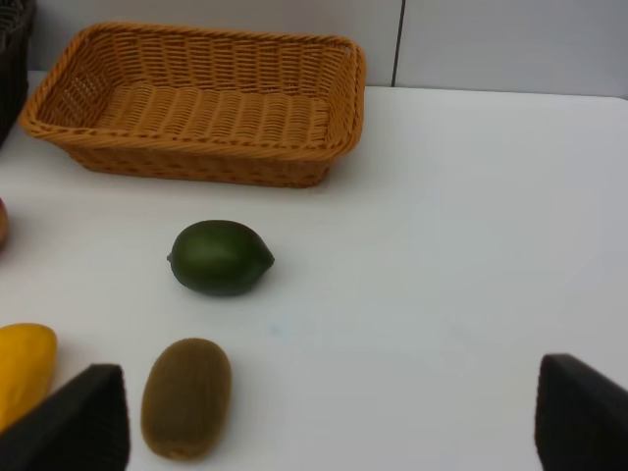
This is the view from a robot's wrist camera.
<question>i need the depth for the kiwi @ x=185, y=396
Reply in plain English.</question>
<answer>Roughly 0.364 metres.</answer>
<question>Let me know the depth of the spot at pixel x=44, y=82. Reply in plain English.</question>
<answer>0.555 metres or so.</answer>
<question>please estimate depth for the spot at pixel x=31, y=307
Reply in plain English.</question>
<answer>Close to 0.467 metres.</answer>
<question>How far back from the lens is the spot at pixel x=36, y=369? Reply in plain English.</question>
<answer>I'd estimate 0.377 metres.</answer>
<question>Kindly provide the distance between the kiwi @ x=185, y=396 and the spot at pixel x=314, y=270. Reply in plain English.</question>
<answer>About 0.168 metres apart.</answer>
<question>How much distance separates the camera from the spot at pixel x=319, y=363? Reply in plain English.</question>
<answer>I'd say 0.434 metres.</answer>
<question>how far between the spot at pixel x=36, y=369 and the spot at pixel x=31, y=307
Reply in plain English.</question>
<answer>0.104 metres or so.</answer>
